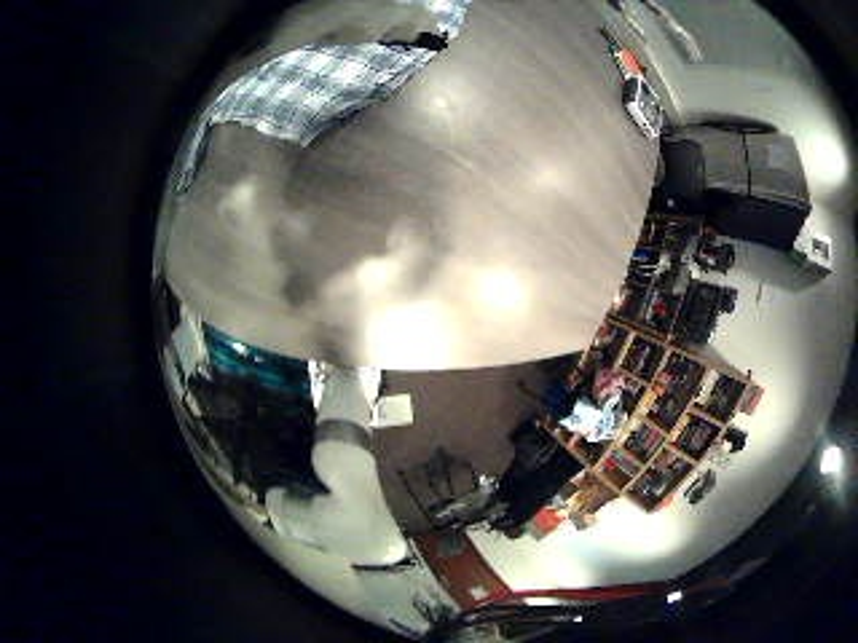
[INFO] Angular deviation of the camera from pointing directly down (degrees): 27°
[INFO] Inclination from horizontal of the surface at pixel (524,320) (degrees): 0°
